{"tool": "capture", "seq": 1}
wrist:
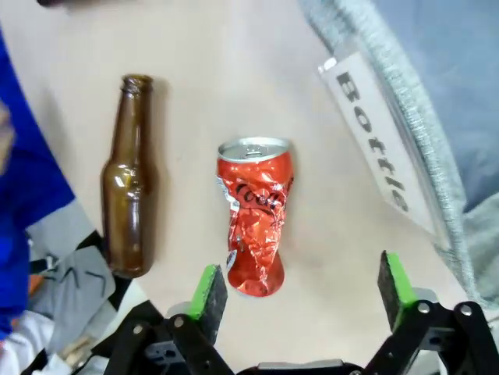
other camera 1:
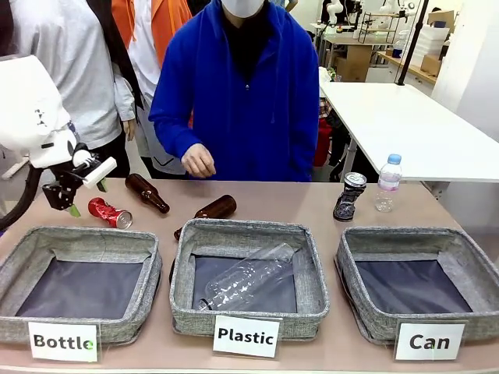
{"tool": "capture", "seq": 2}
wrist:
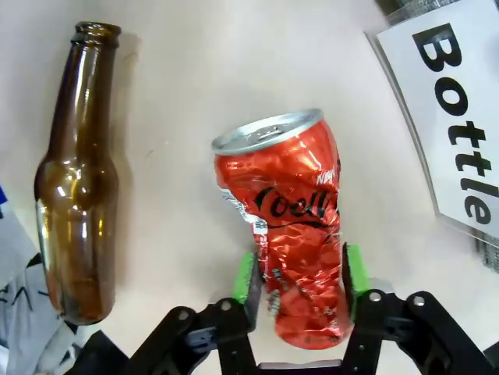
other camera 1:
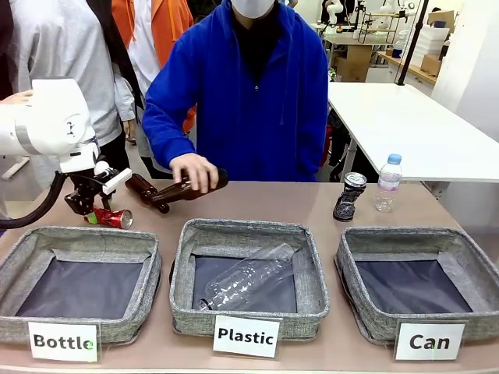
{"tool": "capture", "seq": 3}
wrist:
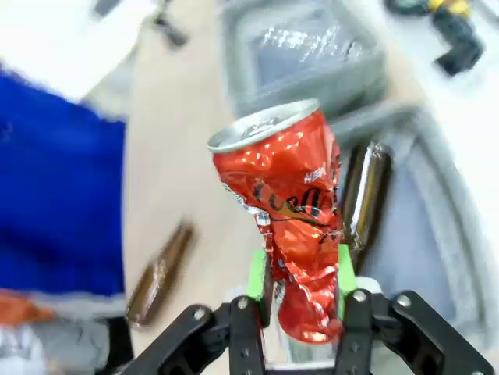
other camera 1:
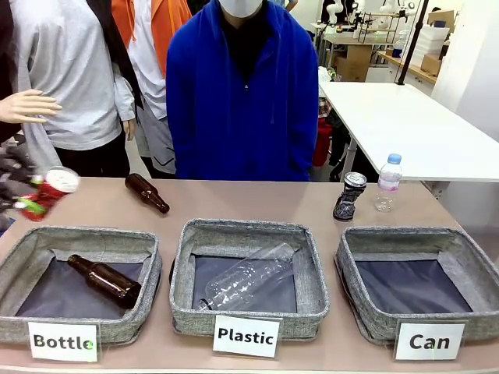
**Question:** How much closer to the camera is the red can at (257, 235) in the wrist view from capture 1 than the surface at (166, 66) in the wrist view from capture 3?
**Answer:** 16.6 in

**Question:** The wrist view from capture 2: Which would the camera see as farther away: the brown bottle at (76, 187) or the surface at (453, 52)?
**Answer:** The brown bottle at (76, 187)

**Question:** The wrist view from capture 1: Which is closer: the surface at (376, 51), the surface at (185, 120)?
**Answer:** The surface at (376, 51)

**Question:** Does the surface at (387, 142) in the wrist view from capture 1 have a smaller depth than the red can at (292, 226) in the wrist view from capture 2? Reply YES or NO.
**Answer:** NO

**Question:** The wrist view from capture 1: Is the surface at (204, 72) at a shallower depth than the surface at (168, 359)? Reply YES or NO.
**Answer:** NO

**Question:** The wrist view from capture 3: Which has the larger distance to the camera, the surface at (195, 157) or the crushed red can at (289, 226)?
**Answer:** The surface at (195, 157)

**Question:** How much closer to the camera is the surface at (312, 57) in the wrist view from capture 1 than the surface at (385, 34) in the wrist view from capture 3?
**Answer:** 7.4 in

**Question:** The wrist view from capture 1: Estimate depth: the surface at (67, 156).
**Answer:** About 11.3 in

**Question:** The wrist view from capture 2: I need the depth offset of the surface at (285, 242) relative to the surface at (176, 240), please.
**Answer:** About -2.4 in

